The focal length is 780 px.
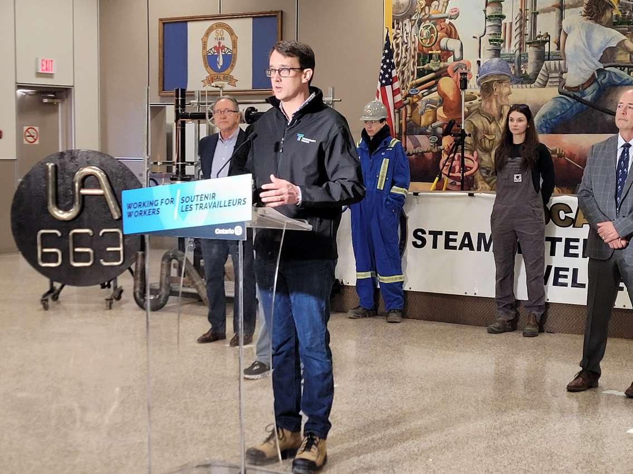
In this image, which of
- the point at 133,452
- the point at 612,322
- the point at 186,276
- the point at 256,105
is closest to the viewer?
the point at 186,276

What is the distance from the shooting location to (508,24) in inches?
344

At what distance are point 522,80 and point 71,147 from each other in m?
6.02

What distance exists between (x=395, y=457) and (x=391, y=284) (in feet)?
9.29

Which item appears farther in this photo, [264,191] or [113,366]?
[113,366]

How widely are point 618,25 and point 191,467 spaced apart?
748 centimetres

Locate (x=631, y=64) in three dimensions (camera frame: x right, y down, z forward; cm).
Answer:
(333, -182, 827)

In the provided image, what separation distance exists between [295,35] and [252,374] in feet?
26.2

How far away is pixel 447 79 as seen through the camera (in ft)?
30.1

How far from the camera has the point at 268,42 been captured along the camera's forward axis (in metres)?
10.1

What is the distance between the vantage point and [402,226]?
5953 millimetres

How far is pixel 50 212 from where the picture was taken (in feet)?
7.98

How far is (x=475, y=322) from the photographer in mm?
5758

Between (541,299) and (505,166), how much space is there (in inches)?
37.6

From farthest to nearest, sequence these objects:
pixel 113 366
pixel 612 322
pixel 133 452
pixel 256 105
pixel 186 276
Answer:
pixel 256 105
pixel 612 322
pixel 113 366
pixel 133 452
pixel 186 276

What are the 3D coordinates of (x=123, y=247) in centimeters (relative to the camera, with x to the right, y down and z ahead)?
(-60, 3, 243)

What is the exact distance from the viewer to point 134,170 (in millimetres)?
11062

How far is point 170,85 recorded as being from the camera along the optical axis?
10.7 m

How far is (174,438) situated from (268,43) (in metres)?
8.25

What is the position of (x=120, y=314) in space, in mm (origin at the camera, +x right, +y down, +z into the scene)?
(-1521, 599, 6074)

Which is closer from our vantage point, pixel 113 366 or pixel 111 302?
pixel 113 366

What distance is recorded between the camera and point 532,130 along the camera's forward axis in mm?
5414

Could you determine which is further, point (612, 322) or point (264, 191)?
point (612, 322)
